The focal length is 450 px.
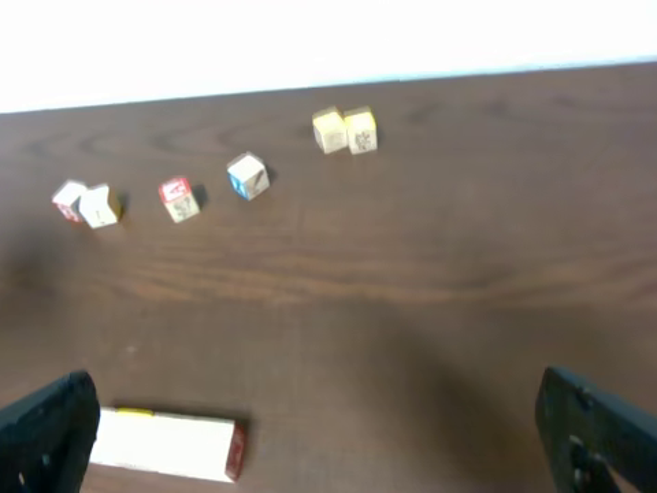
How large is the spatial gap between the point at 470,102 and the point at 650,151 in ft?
0.613

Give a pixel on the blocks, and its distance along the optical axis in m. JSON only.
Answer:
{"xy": [170, 443], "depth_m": 0.288}

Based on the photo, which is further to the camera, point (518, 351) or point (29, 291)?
point (29, 291)

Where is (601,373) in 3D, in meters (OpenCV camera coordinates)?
(0.188, 0.088, 0.313)

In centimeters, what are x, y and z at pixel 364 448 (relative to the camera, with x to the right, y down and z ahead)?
(2.4, 13.6, 30.1)

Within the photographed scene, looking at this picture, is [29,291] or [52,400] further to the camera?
[29,291]

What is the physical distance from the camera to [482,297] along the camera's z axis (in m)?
0.362

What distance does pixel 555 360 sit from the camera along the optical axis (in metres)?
0.323

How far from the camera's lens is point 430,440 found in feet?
0.981

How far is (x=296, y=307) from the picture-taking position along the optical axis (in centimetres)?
37.8

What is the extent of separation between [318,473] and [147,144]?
45.2 centimetres

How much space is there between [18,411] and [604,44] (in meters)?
0.635

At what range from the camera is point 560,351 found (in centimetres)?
32.7

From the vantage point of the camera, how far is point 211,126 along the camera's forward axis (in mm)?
567

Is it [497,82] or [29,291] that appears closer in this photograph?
[29,291]

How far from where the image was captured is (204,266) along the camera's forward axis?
420mm

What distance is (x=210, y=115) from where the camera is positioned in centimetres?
58.4

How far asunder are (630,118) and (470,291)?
0.931 ft
